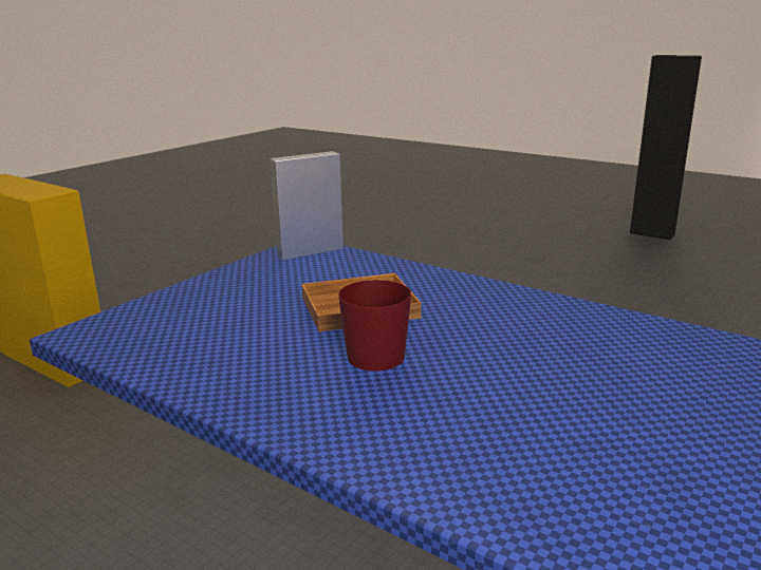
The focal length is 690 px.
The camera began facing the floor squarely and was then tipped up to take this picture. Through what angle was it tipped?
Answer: 68°
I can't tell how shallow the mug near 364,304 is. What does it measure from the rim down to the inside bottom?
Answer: 91 millimeters
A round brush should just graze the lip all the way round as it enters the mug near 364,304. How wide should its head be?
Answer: 95 millimeters
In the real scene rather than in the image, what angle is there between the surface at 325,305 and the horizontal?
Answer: 0°
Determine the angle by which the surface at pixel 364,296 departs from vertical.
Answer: 5°
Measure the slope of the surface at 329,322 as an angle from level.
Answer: 90°
